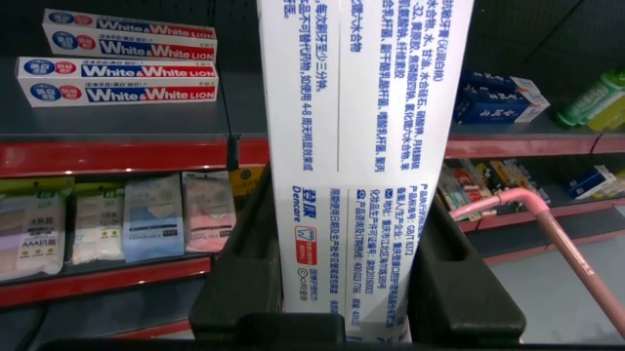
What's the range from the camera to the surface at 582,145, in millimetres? 754 mm.
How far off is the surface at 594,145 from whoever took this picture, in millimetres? 773 mm.
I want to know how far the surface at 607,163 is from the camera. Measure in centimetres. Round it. 133 cm.
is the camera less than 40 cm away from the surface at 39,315 Nope.
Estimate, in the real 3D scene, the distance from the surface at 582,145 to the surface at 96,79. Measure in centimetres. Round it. 98 cm.
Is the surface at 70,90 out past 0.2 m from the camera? Yep.
